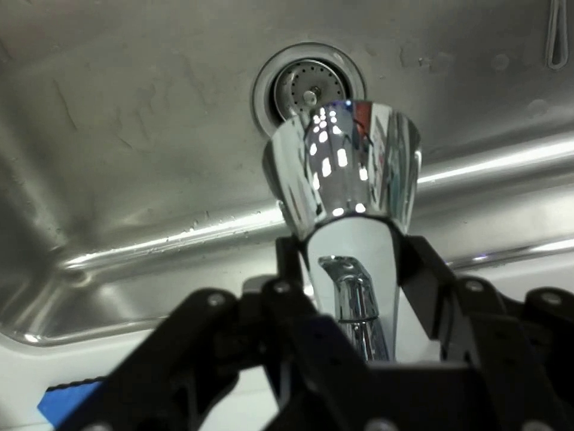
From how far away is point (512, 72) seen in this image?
0.42 m

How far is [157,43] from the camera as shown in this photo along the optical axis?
422 mm

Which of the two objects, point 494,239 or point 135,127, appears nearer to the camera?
point 494,239

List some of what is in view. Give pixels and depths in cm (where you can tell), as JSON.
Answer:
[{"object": "tap nozzle", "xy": [353, 236]}, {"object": "drain", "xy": [308, 84], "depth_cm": 44.3}]

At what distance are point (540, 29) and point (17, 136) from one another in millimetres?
536

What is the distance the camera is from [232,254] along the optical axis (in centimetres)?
48.4

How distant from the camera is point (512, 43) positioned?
1.349 ft

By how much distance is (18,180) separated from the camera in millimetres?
490

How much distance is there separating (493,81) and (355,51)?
5.35 inches

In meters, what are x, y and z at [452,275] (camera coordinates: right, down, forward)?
(0.050, 0.018, 0.136)

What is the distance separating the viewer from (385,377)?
0.09 metres

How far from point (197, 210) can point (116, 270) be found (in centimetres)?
12.1

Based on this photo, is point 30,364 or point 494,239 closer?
point 494,239

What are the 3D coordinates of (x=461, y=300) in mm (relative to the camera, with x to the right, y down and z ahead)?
(47, 23, 120)

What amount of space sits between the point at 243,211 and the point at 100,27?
0.777ft

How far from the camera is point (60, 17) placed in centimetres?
41.2

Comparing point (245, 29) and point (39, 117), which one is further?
point (39, 117)

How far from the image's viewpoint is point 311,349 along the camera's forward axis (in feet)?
0.30
